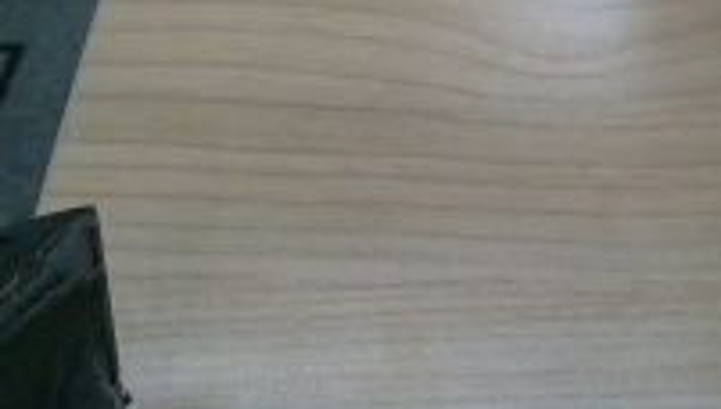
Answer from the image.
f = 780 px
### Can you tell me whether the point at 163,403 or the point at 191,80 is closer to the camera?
The point at 163,403.

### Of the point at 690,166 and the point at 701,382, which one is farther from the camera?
The point at 690,166.

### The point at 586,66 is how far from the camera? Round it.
15 cm.

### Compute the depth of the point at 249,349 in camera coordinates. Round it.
11 cm.

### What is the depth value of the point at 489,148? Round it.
13 cm.

